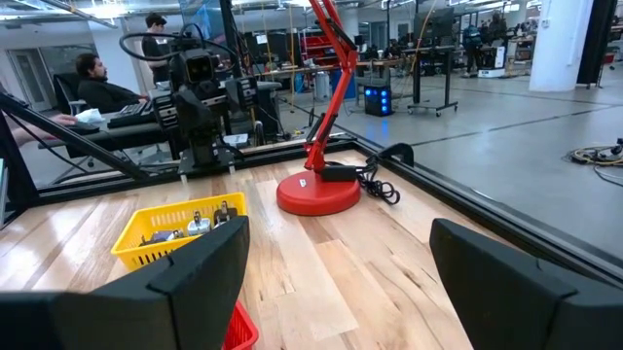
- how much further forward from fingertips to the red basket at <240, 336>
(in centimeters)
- 9.1 cm
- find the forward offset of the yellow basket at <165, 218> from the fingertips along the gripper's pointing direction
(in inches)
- 12.2 in
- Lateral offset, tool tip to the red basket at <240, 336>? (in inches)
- Left 2.6 in
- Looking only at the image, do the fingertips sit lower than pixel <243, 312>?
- No
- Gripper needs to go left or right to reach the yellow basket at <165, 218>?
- Left
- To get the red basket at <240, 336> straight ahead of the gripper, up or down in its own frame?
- Down
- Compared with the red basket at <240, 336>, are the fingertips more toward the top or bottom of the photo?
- Top
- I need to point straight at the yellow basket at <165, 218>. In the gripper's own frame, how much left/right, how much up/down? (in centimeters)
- Left 22.2 cm, down 16.1 cm
